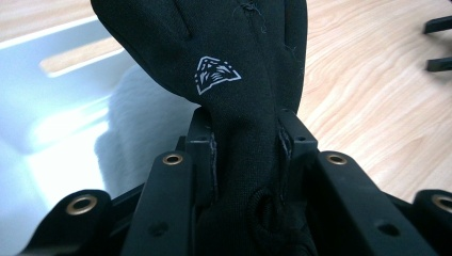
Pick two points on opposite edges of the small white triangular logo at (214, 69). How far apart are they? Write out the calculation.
Actual span ≈ 1.5 cm
Opposite edges: (195, 78), (229, 64)
Span in pixels = sqrt((229 - 195)^2 + (78 - 64)^2) = 37 px
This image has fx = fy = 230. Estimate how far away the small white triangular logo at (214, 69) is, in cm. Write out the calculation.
Depth = focal length * actual span / span in pixels = 230 * 1.5 / 37 = 9.3 cm
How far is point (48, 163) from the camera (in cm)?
21.7
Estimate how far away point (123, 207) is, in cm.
7.1
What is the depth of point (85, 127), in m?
0.24
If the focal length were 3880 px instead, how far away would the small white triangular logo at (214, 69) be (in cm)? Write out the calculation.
Depth = focal length * actual span / span in pixels = 3880 * 1.5 / 37 = 157.3 cm
